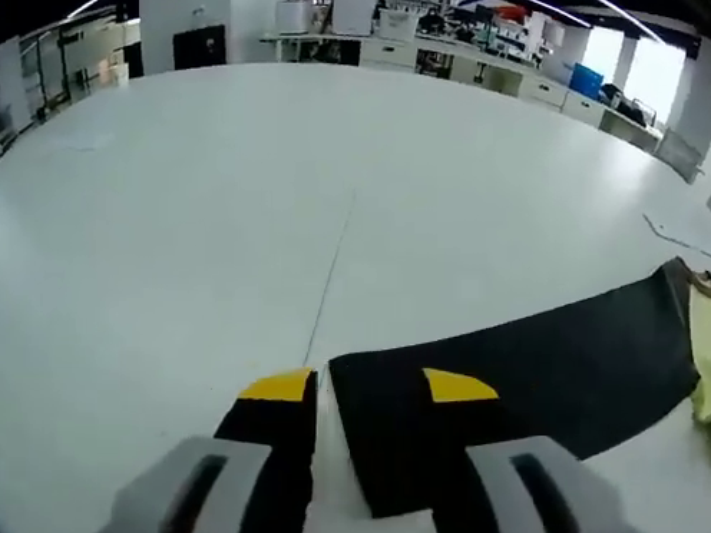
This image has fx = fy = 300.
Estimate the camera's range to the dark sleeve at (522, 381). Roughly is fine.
15cm from the camera.

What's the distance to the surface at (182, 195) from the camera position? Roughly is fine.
Roughly 28cm from the viewpoint.

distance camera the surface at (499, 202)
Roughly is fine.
Roughly 31cm from the viewpoint.

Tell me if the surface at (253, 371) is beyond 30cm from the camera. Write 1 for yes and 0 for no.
0

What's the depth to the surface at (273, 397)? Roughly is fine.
The surface at (273, 397) sits about 10cm away.

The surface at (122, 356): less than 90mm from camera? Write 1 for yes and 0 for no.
0

